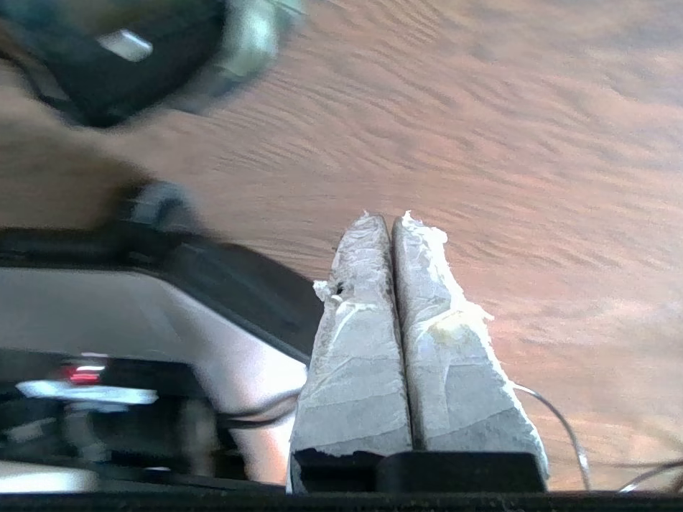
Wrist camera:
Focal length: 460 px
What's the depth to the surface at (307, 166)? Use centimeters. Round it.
roughly 58 cm
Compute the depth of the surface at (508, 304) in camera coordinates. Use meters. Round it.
roughly 0.63 m
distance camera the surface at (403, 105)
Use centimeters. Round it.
roughly 52 cm
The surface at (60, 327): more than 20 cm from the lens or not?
yes
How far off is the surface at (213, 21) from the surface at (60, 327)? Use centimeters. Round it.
roughly 31 cm
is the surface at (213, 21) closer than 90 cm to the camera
yes
